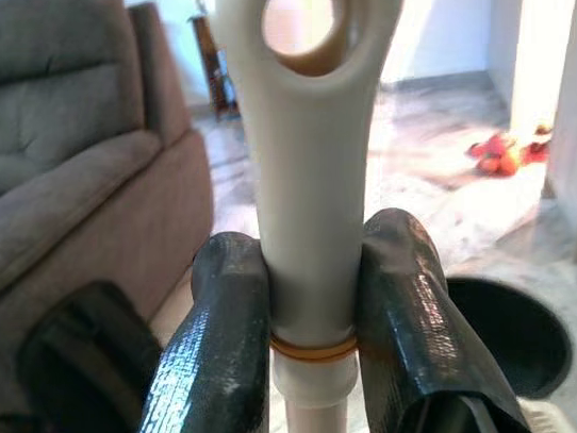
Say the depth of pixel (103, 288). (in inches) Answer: 35.1
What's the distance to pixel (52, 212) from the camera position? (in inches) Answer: 33.3
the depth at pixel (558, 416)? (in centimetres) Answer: 38.2
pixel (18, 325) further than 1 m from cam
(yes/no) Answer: No.
